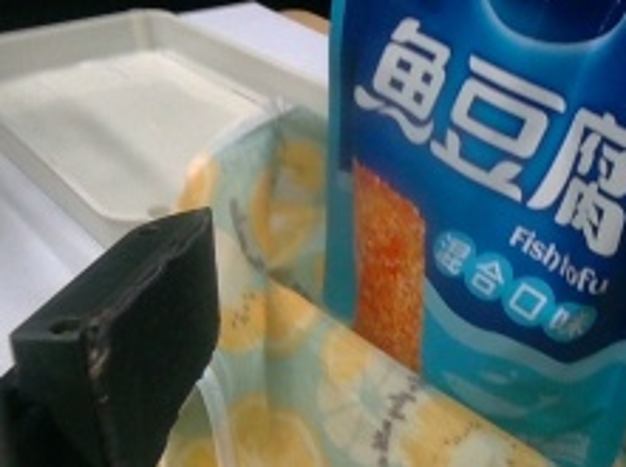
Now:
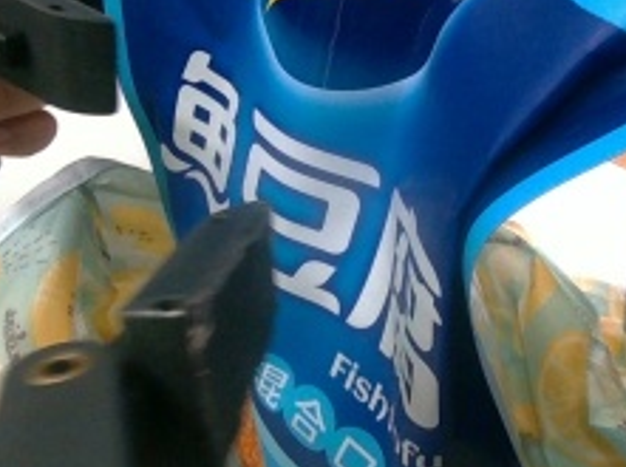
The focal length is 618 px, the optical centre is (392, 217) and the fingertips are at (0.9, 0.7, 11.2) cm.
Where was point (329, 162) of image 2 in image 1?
[532, 91]
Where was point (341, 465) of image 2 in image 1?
[515, 306]
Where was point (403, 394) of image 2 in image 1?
[588, 235]
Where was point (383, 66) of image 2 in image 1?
[582, 29]
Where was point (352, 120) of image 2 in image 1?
[552, 64]
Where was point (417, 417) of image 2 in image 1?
[600, 247]
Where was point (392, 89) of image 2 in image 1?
[584, 46]
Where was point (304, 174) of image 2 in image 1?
[511, 99]
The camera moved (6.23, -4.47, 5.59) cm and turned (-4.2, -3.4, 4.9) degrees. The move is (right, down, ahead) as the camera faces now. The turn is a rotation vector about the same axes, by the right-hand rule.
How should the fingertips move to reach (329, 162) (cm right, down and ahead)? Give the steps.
In image 1: (532, 91)
Lens distortion: small
Corrected for the turn = (532, 91) rotated by (4.2, 3.4, -4.9) degrees = (560, 27)
Disparity in x = 560 − 329 = 231 px
Pixels from centre = 560 − 392 = 168 px
Depth = (focal length × move right − pixels from centre × move ahead) ÷ disparity = (618 × 6.23 − 168 × 5.59) ÷ 231 = (3850.14 − 939.12) ÷ 231 = 2911.02 ÷ 231 = 12.6 cm
Right of the camera = (x − centre x) × depth ÷ focal length = (329 − 392) × 12.6 ÷ 618 = -1.3 cm
Down from the camera = (y − centre y) × depth ÷ focal length = (162 − 217) × 12.6 ÷ 618 = -1.1 cm
From the fingertips = (right, down, depth) − fingertips = (-1.3, -1.1, 12.6) − (0.9, 0.7, 11.2) = (-2.2, -1.8, 1.4) cm
Would the fingertips close on that exact spot? no
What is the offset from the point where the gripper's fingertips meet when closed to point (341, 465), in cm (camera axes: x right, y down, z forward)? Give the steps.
In image 1: (515, 306)
Lens distortion: small
Corrected for the turn = (515, 306) rotated by (4.2, 3.4, -4.9) degrees = (558, 249)
Disparity in x = 558 − 341 = 217 px
Pixels from centre = 558 − 392 = 166 px
Depth = (focal length × move right − pixels from centre × move ahead) ÷ disparity = (618 × 6.23 − 166 × 5.59) ÷ 217 = (3850.14 − 927.94) ÷ 217 = 2922.2 ÷ 217 = 13.5 cm
Right of the camera = (x − centre x) × depth ÷ focal length = (341 − 392) × 13.5 ÷ 618 = -1.1 cm
Down from the camera = (y − centre y) × depth ÷ focal length = (465 − 217) × 13.5 ÷ 618 = 5.4 cm
From the fingertips = (right, down, depth) − fingertips = (-1.1, 5.4, 13.5) − (0.9, 0.7, 11.2) = (-2.0, 4.7, 2.3) cm
Would the fingertips close on that exact spot? no
